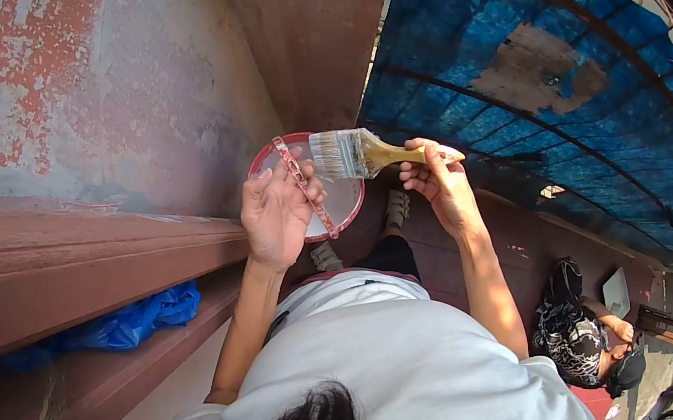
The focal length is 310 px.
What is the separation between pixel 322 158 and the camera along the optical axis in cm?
43.7

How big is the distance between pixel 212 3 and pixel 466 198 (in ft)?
1.435

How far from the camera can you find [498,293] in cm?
35.8

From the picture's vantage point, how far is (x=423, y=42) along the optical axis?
17.88 inches

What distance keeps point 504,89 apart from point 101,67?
2.045 feet

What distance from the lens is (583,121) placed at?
466 millimetres

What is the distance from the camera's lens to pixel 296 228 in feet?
1.161

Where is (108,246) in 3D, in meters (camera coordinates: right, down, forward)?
(-0.127, 0.018, 0.138)

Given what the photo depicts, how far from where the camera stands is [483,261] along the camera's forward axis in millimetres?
367

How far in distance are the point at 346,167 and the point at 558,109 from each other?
465 mm

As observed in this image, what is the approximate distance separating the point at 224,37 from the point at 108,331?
0.460 meters

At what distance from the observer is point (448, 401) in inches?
6.55

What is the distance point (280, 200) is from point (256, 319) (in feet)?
0.465

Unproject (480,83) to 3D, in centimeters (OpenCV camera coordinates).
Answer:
(28.2, -24.8, 51.9)

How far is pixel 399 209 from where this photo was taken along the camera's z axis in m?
1.324

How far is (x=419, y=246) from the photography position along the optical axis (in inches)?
53.82

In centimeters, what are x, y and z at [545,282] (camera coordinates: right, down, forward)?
(121.0, 37.5, 143.7)
